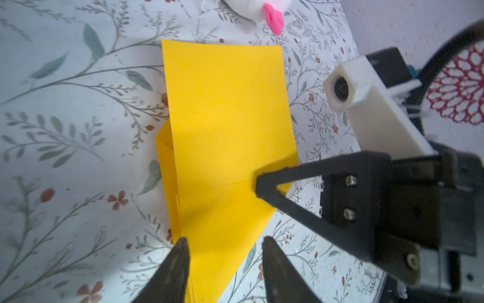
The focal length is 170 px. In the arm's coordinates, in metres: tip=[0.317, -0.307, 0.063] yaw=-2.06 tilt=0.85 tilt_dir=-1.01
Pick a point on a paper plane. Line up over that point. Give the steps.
Paper plane: at (225, 118)
Where the gripper would land: (207, 238)
Gap right in the picture ≈ 0.007 m
Gap up in the picture ≈ 0.080 m
Picture right, in the arm's axes = (cos(yaw), sin(yaw)) = (cos(-2.06), sin(-2.06)) = (-0.470, -0.883)
Picture up, in the arm's axes = (-sin(yaw), cos(yaw)) = (0.883, -0.470)
Move = gap right * picture right + gap up * picture up = 0.007 * (-0.470, -0.883) + 0.080 * (0.883, -0.470) = (0.067, -0.044) m
Target = tip + move = (0.317, -0.307) + (0.067, -0.044) = (0.384, -0.351) m
Length of the move = sqrt(0.067^2 + (-0.044)^2) = 0.080 m
Lined up before moving (within 0.02 m)? 0.080 >= 0.02, so no
